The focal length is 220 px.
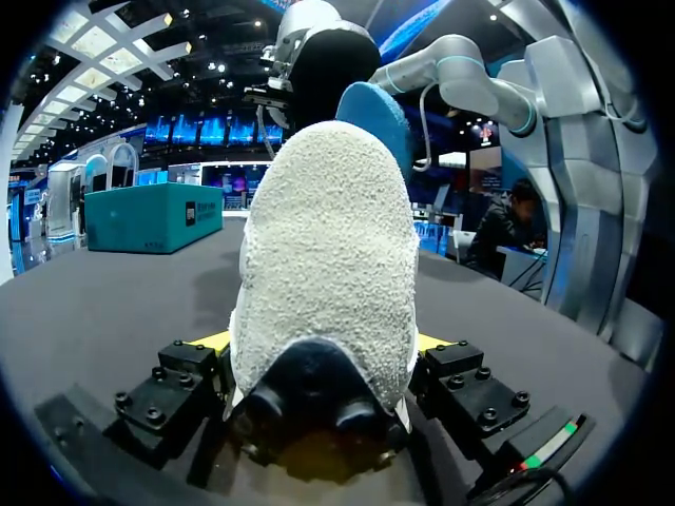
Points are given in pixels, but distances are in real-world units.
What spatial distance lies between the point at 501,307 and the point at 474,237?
56.67 inches

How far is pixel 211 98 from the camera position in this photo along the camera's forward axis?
4.08 m

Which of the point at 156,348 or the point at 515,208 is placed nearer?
the point at 156,348

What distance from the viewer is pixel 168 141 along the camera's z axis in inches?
160.29

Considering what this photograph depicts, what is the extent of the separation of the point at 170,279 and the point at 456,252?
1853mm

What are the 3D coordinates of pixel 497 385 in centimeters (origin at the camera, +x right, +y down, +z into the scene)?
(5.4, 4.3, 4.7)

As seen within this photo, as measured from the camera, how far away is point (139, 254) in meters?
0.33

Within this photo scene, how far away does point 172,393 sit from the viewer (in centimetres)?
4.4

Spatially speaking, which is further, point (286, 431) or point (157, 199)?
point (157, 199)

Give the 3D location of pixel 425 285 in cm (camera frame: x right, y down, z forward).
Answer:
(14.1, 4.8, 30.8)

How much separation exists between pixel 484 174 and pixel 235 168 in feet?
18.34

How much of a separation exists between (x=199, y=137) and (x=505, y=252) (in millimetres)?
6101

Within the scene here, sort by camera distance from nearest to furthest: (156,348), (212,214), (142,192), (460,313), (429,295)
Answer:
(156,348) < (460,313) < (429,295) < (142,192) < (212,214)

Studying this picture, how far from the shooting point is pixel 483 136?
338.7cm

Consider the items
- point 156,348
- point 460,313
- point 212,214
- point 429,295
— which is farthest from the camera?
point 212,214

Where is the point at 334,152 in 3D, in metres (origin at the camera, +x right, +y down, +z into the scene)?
(0.001, -0.025, 0.053)

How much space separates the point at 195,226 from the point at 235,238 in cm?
11.6

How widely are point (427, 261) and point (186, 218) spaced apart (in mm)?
538

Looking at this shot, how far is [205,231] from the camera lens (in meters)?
0.54

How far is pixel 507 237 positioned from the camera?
3.436ft

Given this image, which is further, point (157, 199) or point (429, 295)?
point (157, 199)

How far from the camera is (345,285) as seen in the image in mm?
51

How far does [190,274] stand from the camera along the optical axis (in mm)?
275
